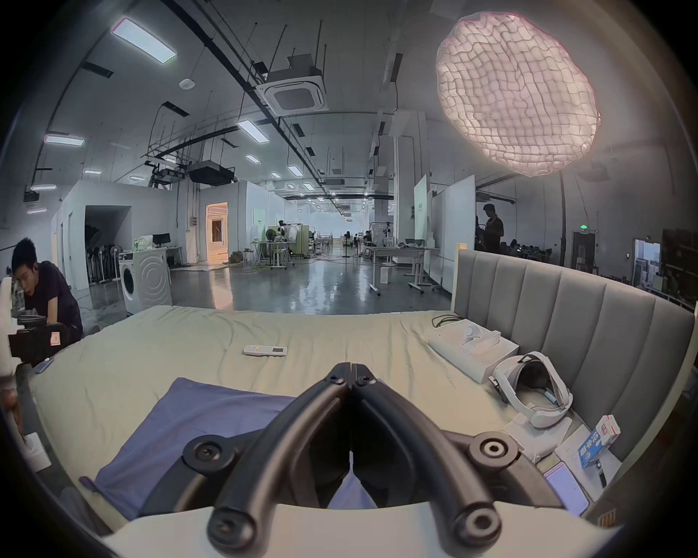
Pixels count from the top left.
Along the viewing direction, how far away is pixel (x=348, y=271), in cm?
about 512.5 cm
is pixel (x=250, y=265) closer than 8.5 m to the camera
yep
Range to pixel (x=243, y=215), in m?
about 6.454 m
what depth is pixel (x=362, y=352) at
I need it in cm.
about 70.7 cm
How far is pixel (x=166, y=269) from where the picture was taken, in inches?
about 83.9 in
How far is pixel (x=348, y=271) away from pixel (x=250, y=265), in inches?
about 129.2 in
